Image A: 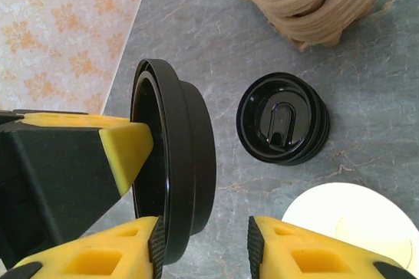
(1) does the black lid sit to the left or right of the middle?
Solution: right
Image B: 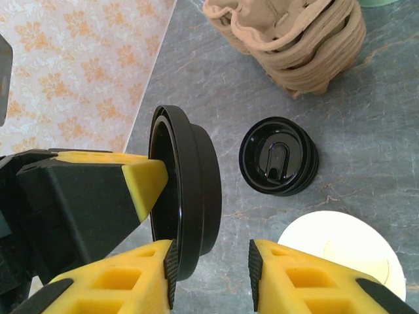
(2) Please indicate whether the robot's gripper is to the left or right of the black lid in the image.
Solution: left
